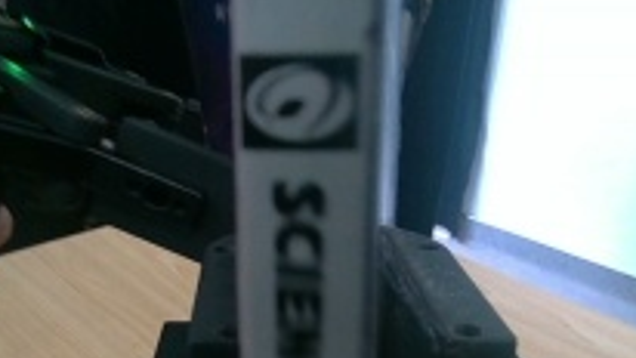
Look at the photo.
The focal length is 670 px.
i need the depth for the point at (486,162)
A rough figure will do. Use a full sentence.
The point at (486,162) lies at roughly 82 in from the camera.

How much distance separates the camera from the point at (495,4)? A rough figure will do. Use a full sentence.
Relative to the camera, the point at (495,4) sits at a depth of 77 in.

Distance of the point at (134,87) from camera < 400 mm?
Yes

